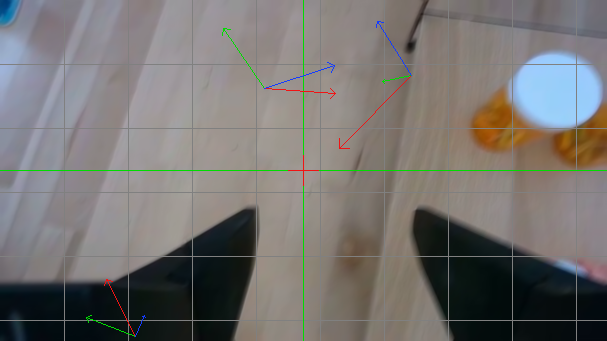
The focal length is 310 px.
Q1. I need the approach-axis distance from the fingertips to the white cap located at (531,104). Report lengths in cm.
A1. approximately 7.8 centimeters

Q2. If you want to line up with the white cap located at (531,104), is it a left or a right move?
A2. right

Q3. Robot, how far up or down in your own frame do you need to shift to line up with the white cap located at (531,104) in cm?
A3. 3.3 centimeters up

